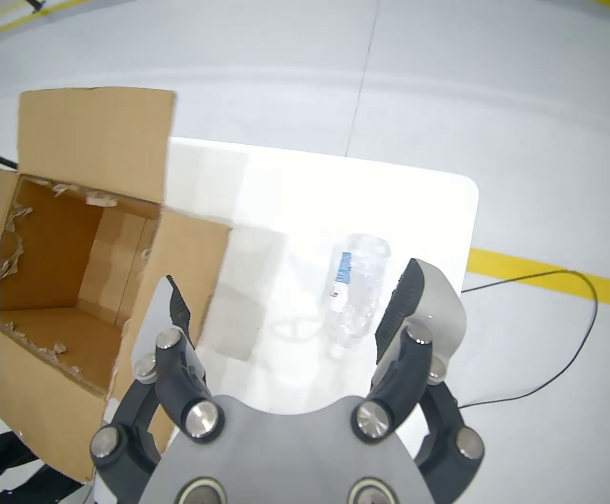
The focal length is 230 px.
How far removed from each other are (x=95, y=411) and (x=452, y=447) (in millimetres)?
352

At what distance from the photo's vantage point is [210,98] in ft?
3.962

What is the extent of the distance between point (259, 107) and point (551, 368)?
5.397ft

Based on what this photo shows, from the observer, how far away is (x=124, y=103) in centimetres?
25.0

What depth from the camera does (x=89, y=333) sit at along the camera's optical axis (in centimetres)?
37.6

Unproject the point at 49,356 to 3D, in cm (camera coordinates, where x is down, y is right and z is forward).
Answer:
(13.6, -32.9, 28.2)

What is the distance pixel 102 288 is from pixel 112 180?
0.950ft

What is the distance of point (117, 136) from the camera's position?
25.7cm

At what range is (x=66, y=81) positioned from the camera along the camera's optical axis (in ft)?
4.796

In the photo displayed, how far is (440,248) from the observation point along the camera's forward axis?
35.5cm

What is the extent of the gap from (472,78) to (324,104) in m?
0.698

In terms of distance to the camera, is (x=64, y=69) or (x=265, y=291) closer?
(x=265, y=291)

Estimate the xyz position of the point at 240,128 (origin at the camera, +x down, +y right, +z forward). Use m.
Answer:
(-0.620, -0.302, 1.144)

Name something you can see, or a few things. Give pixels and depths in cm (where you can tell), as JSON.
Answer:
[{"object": "table", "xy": [286, 191], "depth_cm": 40.8}, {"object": "clear bottle", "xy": [354, 296]}, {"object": "open box", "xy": [95, 133], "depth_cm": 26.4}]

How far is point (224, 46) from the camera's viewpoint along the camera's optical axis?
49.33 inches

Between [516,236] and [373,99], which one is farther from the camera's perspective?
[373,99]

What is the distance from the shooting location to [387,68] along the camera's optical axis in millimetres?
1062

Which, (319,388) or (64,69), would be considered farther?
(64,69)
